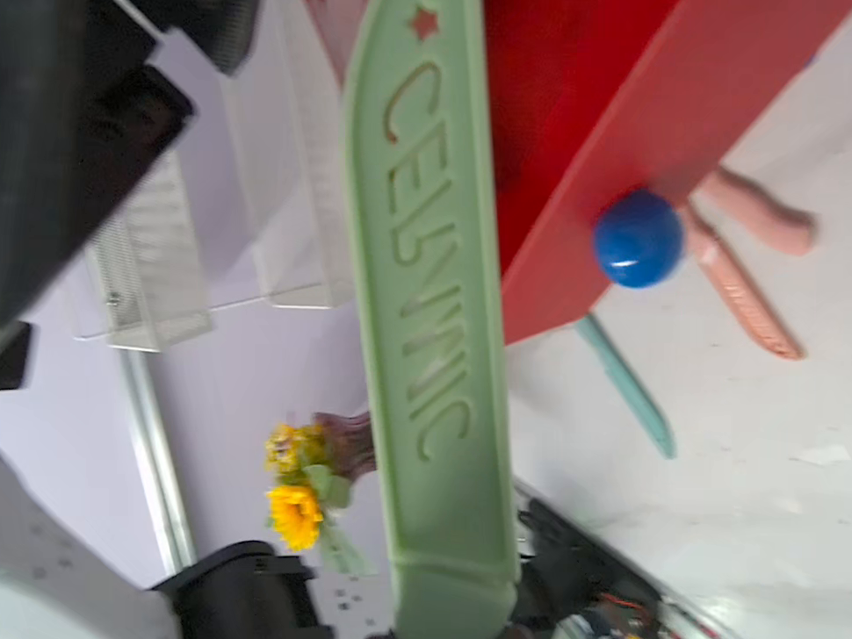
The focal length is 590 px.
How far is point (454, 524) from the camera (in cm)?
9.9
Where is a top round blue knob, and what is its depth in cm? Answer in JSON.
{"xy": [640, 233], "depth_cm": 19.4}
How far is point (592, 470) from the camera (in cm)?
57.9
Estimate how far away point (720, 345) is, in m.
0.409
